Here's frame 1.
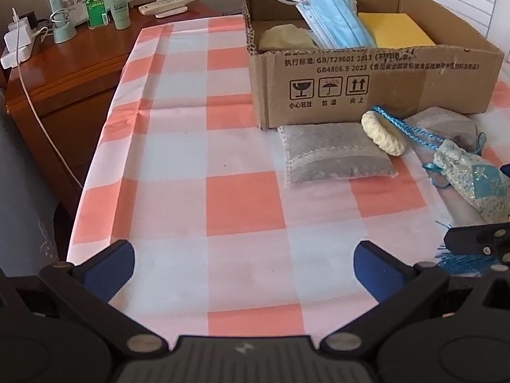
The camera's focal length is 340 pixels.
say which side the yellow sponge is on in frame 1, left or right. Right
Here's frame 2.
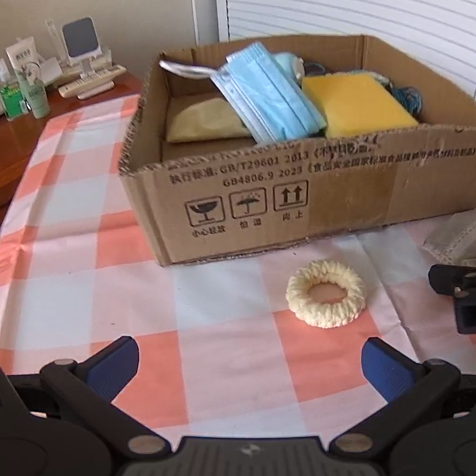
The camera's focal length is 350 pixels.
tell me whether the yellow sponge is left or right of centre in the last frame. Right
